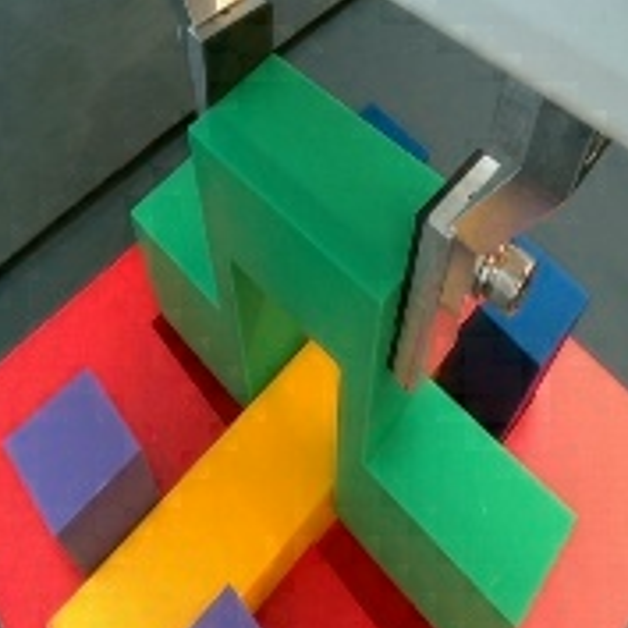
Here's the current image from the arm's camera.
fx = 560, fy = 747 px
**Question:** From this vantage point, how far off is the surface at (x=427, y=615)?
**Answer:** It's 0.184 m away.

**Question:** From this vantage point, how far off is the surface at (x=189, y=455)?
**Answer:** It's 0.217 m away.

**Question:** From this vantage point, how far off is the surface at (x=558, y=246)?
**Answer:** It's 0.345 m away.

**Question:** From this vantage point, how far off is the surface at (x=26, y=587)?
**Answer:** It's 0.190 m away.

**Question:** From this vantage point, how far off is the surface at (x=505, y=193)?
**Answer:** It's 0.100 m away.

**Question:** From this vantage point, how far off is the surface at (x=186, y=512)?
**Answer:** It's 0.177 m away.

